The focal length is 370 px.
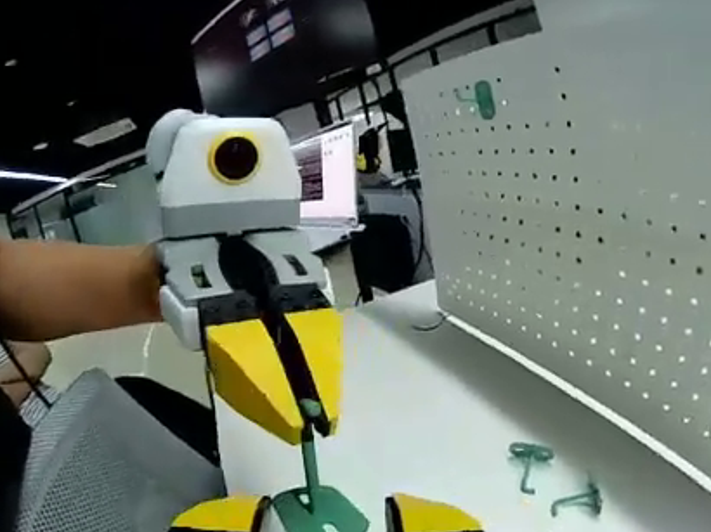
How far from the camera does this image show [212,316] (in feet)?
0.409

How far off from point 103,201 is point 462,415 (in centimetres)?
696.7

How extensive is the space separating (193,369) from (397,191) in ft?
6.502

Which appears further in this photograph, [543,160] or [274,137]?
[543,160]

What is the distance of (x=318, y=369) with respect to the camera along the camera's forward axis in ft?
0.364

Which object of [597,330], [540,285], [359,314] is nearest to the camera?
[597,330]

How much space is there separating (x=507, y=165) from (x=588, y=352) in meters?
0.213

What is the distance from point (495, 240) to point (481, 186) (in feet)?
0.216

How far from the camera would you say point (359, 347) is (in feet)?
1.773

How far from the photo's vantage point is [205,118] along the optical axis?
173mm

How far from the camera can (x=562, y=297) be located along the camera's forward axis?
1.114 ft

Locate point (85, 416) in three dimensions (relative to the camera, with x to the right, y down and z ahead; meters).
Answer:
(-0.223, 0.117, 0.224)

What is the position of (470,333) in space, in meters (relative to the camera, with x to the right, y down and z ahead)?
(0.172, 0.095, 0.518)

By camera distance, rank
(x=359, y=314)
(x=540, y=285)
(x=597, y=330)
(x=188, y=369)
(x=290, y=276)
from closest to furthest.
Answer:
(x=290, y=276)
(x=597, y=330)
(x=540, y=285)
(x=359, y=314)
(x=188, y=369)

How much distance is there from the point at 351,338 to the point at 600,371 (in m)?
0.377

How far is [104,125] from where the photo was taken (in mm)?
4019

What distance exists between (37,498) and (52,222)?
7.113 metres

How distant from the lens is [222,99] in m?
0.876

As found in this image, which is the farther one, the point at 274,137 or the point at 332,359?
the point at 274,137

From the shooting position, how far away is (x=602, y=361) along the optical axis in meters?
0.299

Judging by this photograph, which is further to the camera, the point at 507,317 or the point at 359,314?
the point at 359,314

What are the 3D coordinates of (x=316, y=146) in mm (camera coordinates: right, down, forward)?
(-92, -303, 888)

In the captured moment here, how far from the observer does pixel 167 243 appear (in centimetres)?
17.4
